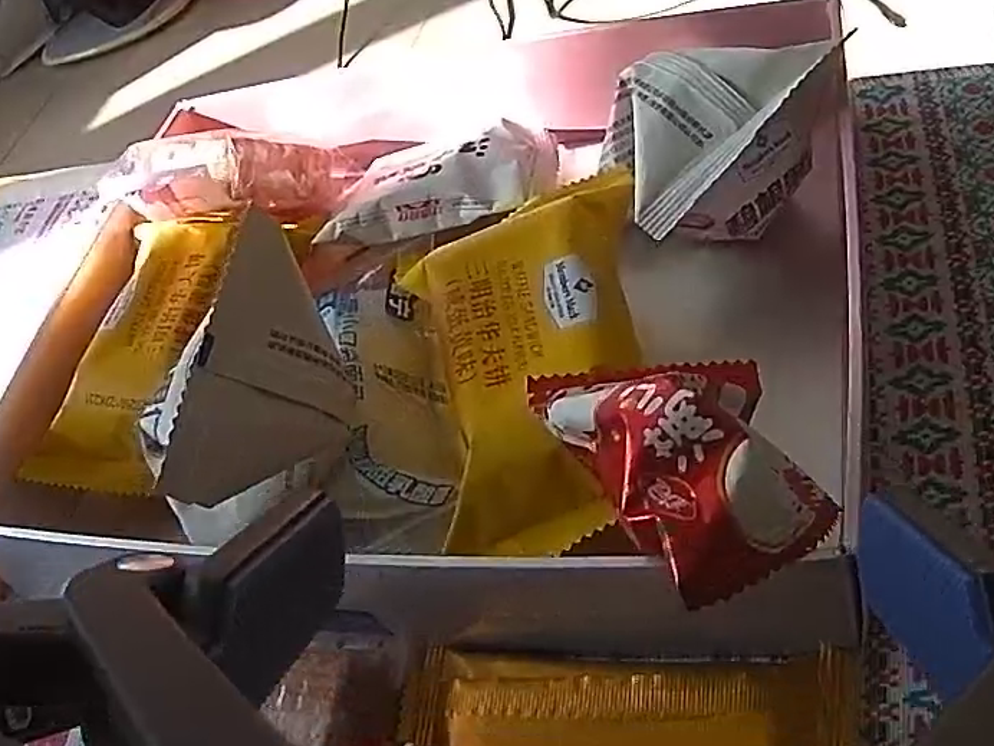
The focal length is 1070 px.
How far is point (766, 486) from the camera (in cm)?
19.2
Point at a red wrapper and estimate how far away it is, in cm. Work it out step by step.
Position in the image: (700, 490)
Edges: (619, 381), (773, 571)
Size in pixels = √((773 − 619)² + (571 − 381)²) = 245 px
Physical size ≈ 4.7 cm
Distance from the camera = focal length × physical size ÷ size in pixels = 1070 × 4.7 ÷ 245 = 20.5 cm
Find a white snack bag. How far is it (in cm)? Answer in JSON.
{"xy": [708, 128], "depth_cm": 28.6}
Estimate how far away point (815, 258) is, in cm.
30.8
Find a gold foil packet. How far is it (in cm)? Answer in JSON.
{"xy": [700, 725], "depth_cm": 20.7}
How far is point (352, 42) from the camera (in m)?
1.14
